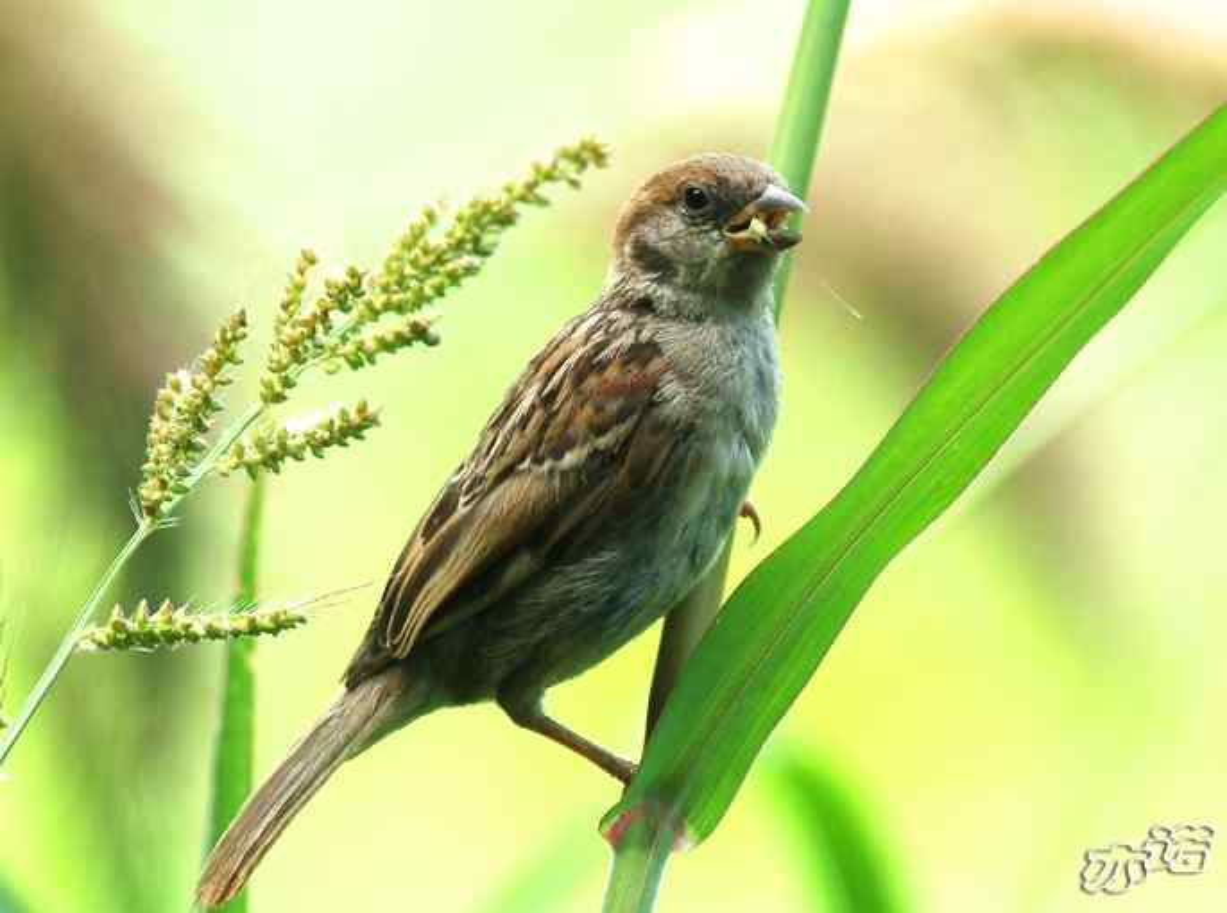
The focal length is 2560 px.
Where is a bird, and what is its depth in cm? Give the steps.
Position in the image: (574, 491)
Endpoints: (214, 904), (794, 196)
Size in pixels = √((794 - 214)² + (904 - 196)²) = 915 px
Actual size ≈ 13.3 cm
Depth = focal length · actual size / size in pixels = 2560 · 13.3 / 915 = 37.2 cm
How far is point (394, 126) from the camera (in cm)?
46.0
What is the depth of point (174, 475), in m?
0.241
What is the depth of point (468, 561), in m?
0.363
